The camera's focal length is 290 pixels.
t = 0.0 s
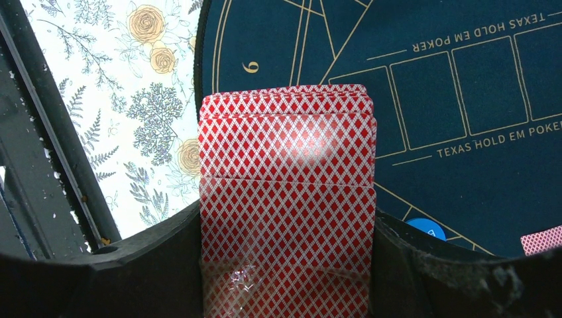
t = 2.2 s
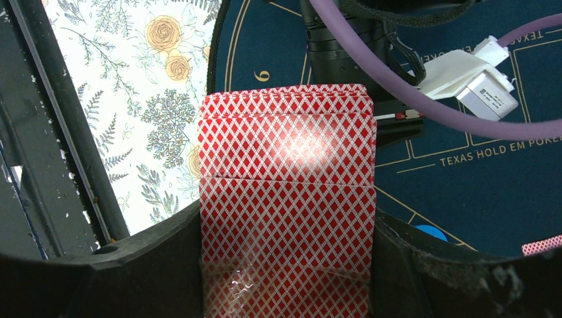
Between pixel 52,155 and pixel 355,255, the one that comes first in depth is pixel 355,255.
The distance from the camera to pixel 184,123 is 310 mm.
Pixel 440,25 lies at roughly 297 mm from the camera.
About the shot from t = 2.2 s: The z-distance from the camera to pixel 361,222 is 99 mm.
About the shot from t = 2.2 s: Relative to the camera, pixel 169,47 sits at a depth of 310 mm.
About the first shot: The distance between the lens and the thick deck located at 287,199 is 102 mm.
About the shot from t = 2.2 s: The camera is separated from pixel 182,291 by 91 mm.
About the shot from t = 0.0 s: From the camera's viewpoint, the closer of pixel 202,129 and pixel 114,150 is pixel 202,129.
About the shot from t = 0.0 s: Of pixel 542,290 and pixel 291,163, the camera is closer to pixel 542,290.
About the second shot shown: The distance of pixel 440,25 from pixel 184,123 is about 290 mm.
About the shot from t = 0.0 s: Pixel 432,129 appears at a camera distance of 288 mm.
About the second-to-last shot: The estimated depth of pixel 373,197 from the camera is 98 mm.
